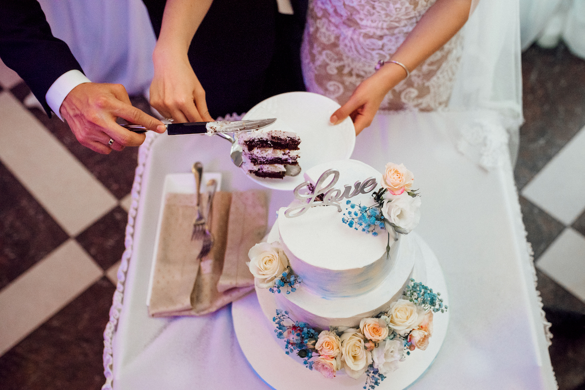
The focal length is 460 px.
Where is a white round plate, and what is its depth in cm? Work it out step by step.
Pixel: (308, 129)
Edges: (263, 100), (342, 158)
Span in the image = √((342 - 263)² + (158 - 100)²) = 98 px
True span ≈ 16.8 cm
Distance from the camera = focal length × true span / span in the image = 460 × 16.8 / 98 = 78.9 cm
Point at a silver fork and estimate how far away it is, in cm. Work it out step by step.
Pixel: (207, 217)
Edges: (204, 257), (212, 178)
Span in the image = √((212 - 204)² + (257 - 178)²) = 79 px
True span ≈ 13.5 cm
Distance from the camera = focal length × true span / span in the image = 460 × 13.5 / 79 = 78.6 cm
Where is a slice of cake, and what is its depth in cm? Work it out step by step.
Pixel: (268, 152)
Edges: (242, 153), (299, 150)
Span in the image = √((299 - 242)² + (153 - 150)²) = 57 px
True span ≈ 9.2 cm
Distance from the camera = focal length × true span / span in the image = 460 × 9.2 / 57 = 74.2 cm
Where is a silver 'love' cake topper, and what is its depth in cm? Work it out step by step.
Pixel: (327, 193)
Edges: (284, 211), (375, 179)
Span in the image = √((375 - 284)² + (211 - 179)²) = 96 px
True span ≈ 12.2 cm
Distance from the camera = focal length × true span / span in the image = 460 × 12.2 / 96 = 58.5 cm
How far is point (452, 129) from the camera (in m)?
0.908
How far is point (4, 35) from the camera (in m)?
0.756
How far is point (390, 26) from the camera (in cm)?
89.3
